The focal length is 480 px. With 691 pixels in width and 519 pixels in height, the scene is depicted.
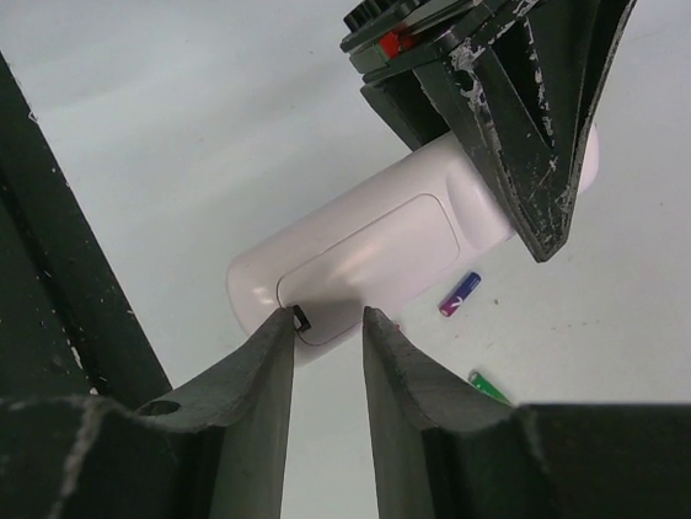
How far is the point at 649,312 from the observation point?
427 mm

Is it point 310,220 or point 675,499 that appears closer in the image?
point 675,499

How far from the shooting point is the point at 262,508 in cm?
8.1

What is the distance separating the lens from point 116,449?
0.034 metres

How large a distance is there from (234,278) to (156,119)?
0.852ft

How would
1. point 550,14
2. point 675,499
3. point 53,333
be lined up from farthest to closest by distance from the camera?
point 53,333 > point 550,14 > point 675,499

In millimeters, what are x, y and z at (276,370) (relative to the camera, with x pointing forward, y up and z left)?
(96, -22, 14)

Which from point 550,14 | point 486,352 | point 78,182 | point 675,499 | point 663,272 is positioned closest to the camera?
point 675,499

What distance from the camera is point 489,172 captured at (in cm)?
14.7

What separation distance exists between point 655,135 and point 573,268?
18.2 cm

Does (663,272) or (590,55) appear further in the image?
(663,272)

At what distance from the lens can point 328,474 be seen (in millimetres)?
327

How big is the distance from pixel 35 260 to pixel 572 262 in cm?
41.7

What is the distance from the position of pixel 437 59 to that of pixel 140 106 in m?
0.297

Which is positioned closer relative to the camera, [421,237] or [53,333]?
[421,237]

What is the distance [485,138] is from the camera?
138 mm

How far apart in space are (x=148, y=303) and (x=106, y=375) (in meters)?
0.054

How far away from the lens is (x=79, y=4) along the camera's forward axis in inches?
14.24

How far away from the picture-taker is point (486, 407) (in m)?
0.075

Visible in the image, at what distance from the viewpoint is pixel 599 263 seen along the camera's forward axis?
42.6 cm

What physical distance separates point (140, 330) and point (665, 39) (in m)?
0.589

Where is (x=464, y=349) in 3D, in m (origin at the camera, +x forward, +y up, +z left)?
(0.374, -0.070, -0.092)

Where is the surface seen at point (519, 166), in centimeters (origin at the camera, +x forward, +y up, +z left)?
(14.8, 2.8, -5.3)
